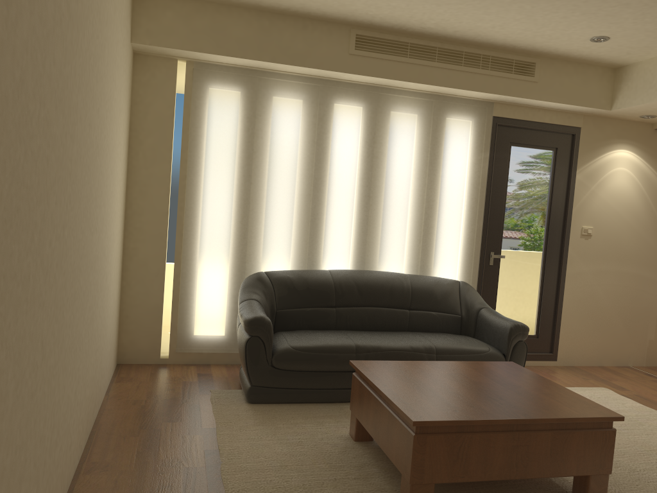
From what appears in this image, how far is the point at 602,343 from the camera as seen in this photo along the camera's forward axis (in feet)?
19.9

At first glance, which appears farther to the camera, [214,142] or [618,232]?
[618,232]

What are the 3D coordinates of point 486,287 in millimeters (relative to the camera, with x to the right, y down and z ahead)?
(1572, 407, 5678)

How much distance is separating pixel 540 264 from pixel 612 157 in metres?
1.34

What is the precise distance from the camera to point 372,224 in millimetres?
5285

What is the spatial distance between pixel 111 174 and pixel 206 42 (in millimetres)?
1476

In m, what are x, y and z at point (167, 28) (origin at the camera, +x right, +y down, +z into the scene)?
(-1.25, -1.70, 4.44)

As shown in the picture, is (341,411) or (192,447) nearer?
(192,447)

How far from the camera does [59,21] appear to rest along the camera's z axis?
198 cm

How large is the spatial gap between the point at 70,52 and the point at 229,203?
9.13 ft

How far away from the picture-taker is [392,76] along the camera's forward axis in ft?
16.2

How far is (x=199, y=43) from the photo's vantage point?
451 centimetres

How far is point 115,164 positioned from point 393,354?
2418 mm

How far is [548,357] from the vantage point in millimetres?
5901

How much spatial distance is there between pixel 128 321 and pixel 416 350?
2422mm

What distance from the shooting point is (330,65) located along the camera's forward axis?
15.7ft

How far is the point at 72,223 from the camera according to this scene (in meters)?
2.44

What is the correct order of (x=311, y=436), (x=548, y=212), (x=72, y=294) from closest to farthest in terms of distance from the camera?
(x=72, y=294), (x=311, y=436), (x=548, y=212)

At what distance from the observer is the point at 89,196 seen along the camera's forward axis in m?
2.85

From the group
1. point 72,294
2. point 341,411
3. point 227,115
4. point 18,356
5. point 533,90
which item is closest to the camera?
point 18,356

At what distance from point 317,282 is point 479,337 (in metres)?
1.50

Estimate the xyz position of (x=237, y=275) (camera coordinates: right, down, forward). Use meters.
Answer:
(-0.80, 0.26, 5.01)

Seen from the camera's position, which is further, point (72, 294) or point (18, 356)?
point (72, 294)
